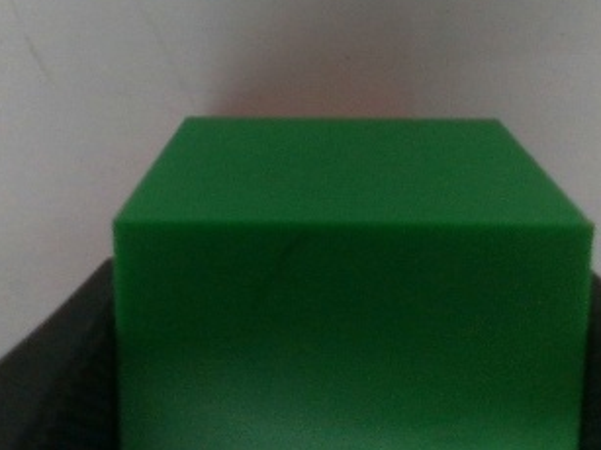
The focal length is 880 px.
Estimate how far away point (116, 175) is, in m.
0.190
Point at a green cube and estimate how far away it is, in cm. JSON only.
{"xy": [353, 253], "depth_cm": 9.0}
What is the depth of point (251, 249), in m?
0.090
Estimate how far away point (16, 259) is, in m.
0.190
